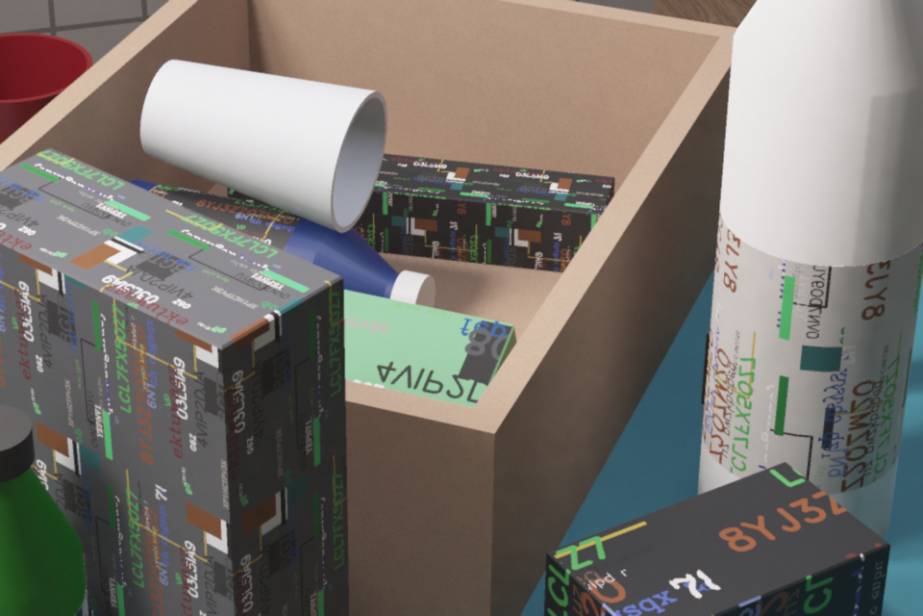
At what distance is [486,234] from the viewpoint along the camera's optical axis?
1.26m

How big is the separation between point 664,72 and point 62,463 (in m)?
0.51

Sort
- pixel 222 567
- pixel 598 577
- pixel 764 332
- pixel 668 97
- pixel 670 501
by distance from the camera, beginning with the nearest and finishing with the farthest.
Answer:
pixel 222 567 < pixel 598 577 < pixel 764 332 < pixel 670 501 < pixel 668 97

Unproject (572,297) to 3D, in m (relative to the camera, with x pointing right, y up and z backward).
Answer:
(0.047, 0.004, -1.013)

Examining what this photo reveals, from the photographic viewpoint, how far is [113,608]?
88.0 centimetres

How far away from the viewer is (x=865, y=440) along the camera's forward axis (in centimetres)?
102.0

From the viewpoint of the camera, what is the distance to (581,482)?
3.537 feet

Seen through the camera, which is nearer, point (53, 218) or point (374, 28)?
point (53, 218)

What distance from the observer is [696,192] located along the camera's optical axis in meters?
1.19

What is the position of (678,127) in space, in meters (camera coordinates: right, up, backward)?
(0.105, 0.087, -1.149)

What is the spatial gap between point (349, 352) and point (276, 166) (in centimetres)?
13.2

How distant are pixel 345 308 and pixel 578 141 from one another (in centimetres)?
28.5

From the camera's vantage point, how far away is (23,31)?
1520 millimetres

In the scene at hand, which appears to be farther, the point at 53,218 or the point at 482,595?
the point at 482,595

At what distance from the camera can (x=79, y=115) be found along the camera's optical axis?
1.17 m

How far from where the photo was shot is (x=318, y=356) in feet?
2.68

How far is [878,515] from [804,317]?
120 mm
